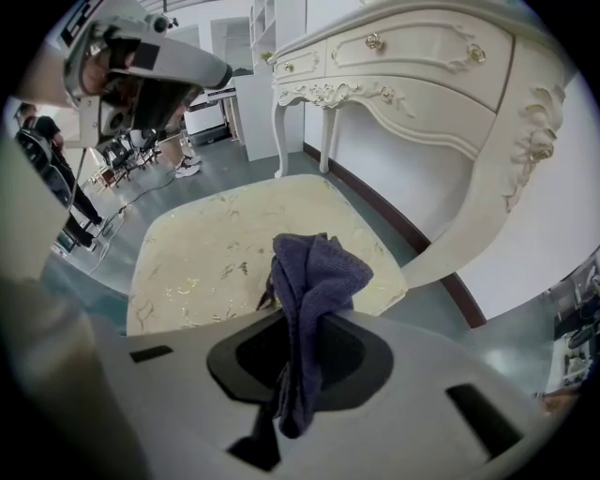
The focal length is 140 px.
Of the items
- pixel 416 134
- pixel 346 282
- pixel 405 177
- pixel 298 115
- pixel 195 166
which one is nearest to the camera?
pixel 346 282

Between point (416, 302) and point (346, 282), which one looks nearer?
point (346, 282)

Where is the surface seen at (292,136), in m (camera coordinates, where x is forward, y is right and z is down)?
(1.238, -0.096, -0.990)

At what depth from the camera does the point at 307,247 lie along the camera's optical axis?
109 millimetres

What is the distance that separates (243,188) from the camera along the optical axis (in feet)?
0.709

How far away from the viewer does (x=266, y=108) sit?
3.123 feet

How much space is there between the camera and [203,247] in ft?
0.469

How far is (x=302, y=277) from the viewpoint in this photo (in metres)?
0.099

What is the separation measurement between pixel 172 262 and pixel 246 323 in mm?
136

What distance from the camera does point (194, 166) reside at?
1296mm

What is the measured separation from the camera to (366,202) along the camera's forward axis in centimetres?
86.2

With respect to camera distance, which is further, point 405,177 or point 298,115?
point 298,115

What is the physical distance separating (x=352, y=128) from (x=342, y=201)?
0.858 m

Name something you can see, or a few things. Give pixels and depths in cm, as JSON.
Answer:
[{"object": "cream cushioned seat", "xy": [217, 252], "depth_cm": 14.0}]

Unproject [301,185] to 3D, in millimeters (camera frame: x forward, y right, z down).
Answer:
(221, 0, -82)

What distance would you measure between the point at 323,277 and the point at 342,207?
0.120 metres

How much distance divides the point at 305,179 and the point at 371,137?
28.57 inches

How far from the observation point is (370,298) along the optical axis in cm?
11.9
